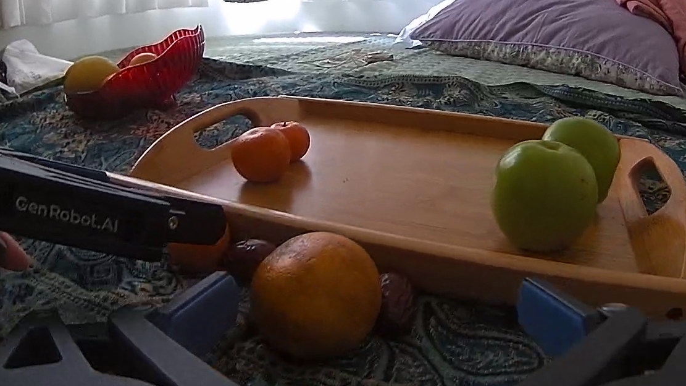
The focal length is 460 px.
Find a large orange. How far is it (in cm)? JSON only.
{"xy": [317, 290], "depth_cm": 15.2}
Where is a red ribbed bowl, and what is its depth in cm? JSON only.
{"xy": [153, 83], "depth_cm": 49.9}
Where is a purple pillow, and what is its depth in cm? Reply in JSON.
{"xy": [547, 21], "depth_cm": 96.1}
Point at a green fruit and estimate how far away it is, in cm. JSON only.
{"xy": [544, 198], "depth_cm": 20.8}
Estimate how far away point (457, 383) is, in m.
0.15
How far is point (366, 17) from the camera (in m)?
1.83
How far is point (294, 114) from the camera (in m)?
0.46
